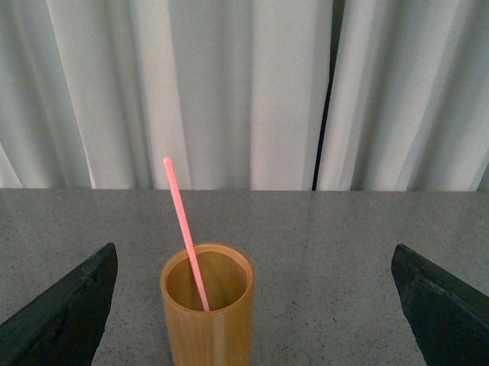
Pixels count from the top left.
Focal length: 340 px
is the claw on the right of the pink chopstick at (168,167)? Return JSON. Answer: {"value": true}
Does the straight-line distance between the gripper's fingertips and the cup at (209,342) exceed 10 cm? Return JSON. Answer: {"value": true}
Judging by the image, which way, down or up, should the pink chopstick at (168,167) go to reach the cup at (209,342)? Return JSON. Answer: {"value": "down"}
